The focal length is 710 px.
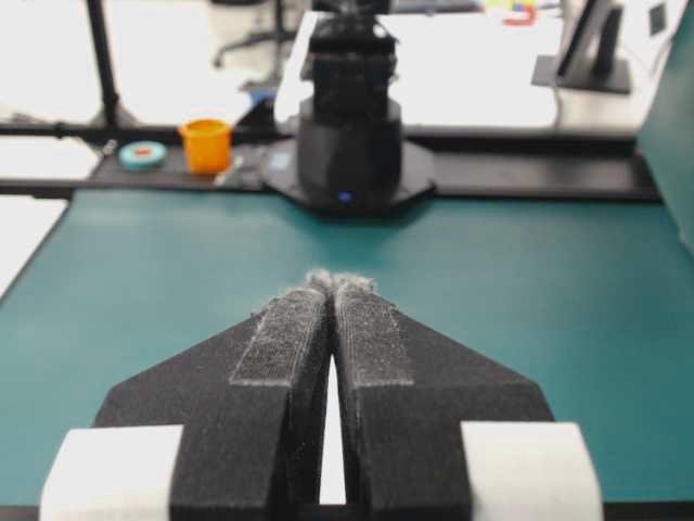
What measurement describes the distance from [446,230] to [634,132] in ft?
1.157

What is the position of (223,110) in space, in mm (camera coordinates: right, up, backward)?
(-176, 237, -1044)

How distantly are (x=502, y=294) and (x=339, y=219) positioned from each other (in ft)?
0.692

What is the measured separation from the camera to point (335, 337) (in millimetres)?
135

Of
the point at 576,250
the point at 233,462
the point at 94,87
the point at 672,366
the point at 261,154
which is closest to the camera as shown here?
the point at 233,462

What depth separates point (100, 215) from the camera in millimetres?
786

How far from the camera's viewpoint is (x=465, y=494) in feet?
0.249

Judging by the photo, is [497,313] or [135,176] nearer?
[497,313]

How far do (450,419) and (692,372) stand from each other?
0.570 metres

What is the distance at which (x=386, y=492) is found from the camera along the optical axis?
78mm

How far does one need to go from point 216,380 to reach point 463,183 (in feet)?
2.561

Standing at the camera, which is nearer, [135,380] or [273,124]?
[135,380]

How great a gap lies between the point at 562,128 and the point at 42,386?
2.384 ft

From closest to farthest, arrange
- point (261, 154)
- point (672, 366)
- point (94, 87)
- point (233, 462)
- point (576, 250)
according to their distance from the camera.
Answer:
1. point (233, 462)
2. point (672, 366)
3. point (576, 250)
4. point (261, 154)
5. point (94, 87)

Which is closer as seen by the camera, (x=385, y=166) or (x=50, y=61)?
(x=385, y=166)

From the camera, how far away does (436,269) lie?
70.2 cm

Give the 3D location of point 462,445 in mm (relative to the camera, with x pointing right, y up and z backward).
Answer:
(13, -19, -77)

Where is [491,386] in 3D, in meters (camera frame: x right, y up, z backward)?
(0.018, -0.014, -0.085)

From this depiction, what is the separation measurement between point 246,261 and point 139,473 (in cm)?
64.0

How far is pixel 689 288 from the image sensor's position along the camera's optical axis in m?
0.683

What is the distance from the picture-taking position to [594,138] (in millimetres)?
925

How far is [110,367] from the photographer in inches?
22.39

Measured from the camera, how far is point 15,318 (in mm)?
622
